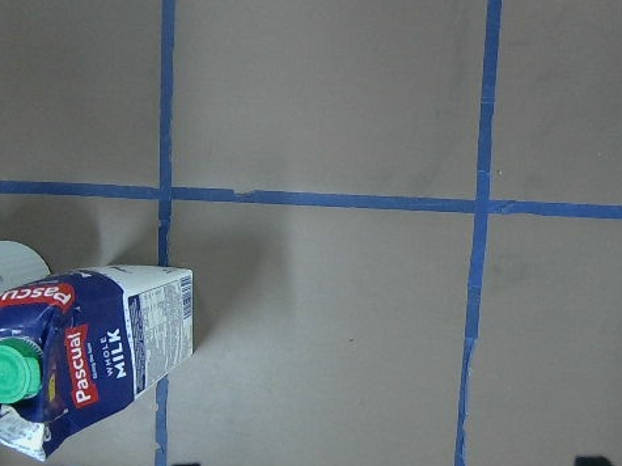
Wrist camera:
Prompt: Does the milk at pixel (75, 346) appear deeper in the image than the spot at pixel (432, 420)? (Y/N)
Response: N.

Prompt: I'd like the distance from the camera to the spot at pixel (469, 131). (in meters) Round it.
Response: About 0.45 m.

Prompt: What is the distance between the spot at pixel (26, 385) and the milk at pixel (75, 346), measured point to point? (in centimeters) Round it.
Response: About 4 cm.

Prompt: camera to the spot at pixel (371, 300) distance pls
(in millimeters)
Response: About 473 mm.

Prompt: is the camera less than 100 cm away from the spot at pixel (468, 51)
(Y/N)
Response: Y.

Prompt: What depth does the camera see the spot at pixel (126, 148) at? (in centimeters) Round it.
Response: About 49 cm.

